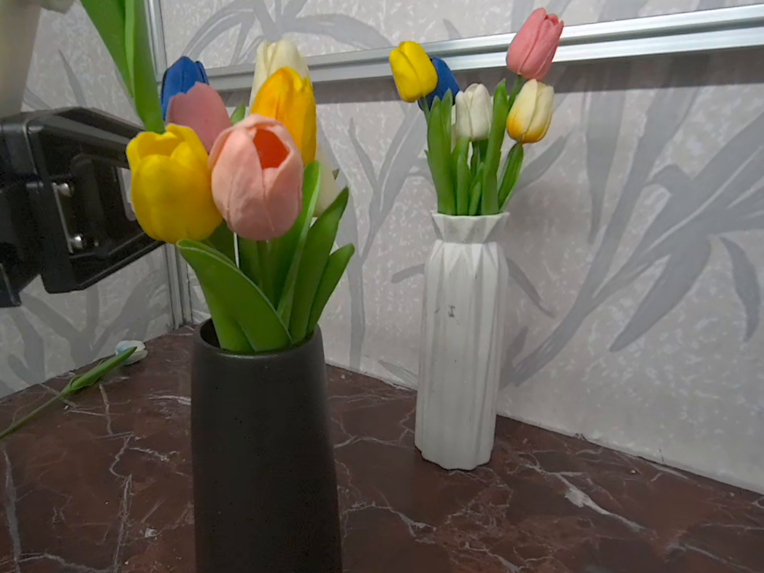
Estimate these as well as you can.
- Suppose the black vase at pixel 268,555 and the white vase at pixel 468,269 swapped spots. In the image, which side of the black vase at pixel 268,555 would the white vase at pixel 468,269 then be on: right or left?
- Left.
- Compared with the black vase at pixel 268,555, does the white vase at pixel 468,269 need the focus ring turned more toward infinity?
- Yes.
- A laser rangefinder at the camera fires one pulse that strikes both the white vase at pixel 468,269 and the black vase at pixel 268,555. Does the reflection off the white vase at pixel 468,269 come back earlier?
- No.
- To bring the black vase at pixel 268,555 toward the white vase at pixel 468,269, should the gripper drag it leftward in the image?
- No.
